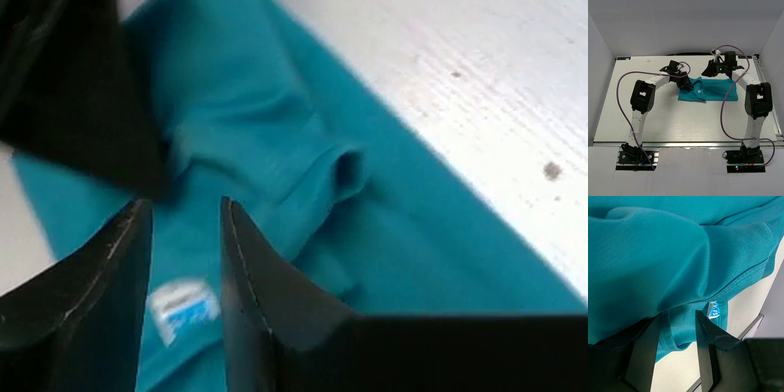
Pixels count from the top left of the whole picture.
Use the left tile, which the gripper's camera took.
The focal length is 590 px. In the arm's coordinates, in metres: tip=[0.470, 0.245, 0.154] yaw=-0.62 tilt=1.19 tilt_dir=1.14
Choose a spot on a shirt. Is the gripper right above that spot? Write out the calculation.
Shirt: at (404, 216)
Spot straight below the gripper: (323, 256)
Gap right in the picture ≈ 0.038 m
Gap up in the picture ≈ 0.015 m
Picture right, in the arm's axes = (cos(yaw), sin(yaw)) = (cos(-0.62), sin(-0.62)) = (0.814, -0.581)
Picture up, in the arm's axes = (-sin(yaw), cos(yaw)) = (0.581, 0.814)
Move = gap right × picture right + gap up × picture up = 0.038 × (0.814, -0.581) + 0.015 × (0.581, 0.814) = (0.040, -0.010) m
Goal = tip + move = (0.470, 0.245) + (0.040, -0.010) = (0.510, 0.235) m
Length of the move = √(0.040² + (-0.010)²) = 0.041 m
Lined up (within 0.02 m)? 0.041 ≥ 0.02, so no
